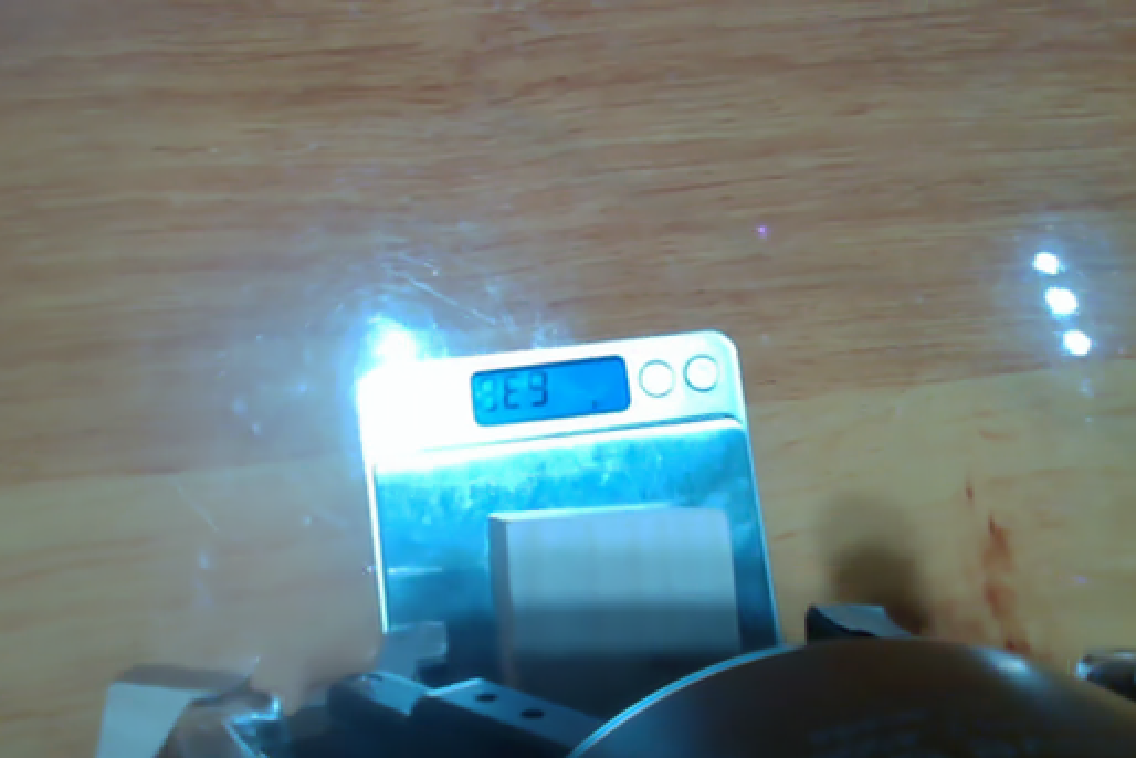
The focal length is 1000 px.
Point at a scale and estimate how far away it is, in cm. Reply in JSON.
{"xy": [569, 516], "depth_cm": 21.6}
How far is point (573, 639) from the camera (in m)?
0.210
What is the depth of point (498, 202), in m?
0.292
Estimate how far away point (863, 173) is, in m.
0.295
